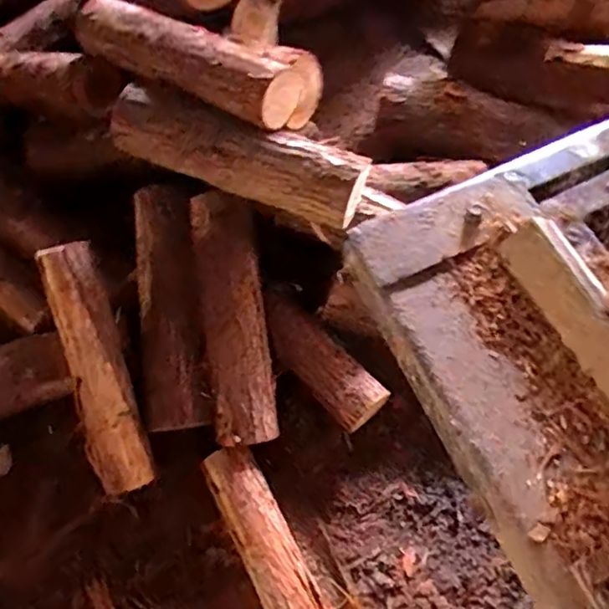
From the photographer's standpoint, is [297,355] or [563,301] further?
[297,355]

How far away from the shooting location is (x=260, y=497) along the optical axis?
1.158 m

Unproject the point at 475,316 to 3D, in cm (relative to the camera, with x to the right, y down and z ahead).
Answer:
(12.9, 0.9, 46.0)

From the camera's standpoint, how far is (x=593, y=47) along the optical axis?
1.381 metres

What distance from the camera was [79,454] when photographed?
4.068 ft

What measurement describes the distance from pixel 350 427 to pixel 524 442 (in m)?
0.802

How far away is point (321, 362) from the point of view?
1231mm

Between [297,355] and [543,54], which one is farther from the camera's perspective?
[543,54]

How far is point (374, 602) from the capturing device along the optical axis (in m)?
1.150

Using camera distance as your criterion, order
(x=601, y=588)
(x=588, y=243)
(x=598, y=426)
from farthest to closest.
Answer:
(x=588, y=243)
(x=598, y=426)
(x=601, y=588)

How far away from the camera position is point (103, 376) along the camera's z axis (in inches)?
45.93

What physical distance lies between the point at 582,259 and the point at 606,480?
165 mm

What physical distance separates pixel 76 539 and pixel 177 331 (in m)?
0.451

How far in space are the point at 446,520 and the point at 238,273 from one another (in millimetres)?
644

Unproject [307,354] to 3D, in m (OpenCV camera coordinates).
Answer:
(0.006, 0.101, 1.234)

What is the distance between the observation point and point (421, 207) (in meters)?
0.492

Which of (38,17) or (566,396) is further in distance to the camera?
(38,17)

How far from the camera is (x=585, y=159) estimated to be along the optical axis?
19.94 inches

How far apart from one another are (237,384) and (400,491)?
0.400 m

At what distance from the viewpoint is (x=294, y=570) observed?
110.9 cm

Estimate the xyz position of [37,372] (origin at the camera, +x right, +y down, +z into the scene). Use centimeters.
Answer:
(-55.5, 14.2, 126.5)

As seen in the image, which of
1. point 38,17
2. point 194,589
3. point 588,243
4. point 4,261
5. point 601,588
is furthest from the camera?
point 38,17

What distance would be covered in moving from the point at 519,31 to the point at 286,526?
4.006ft
